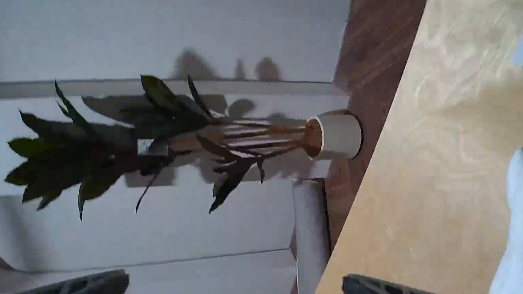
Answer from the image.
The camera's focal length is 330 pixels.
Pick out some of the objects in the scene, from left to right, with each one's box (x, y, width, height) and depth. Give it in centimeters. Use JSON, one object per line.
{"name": "green potted plant", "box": [6, 76, 354, 143], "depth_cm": 138.4}
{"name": "white plant pot", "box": [306, 110, 56, 49], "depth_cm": 151.2}

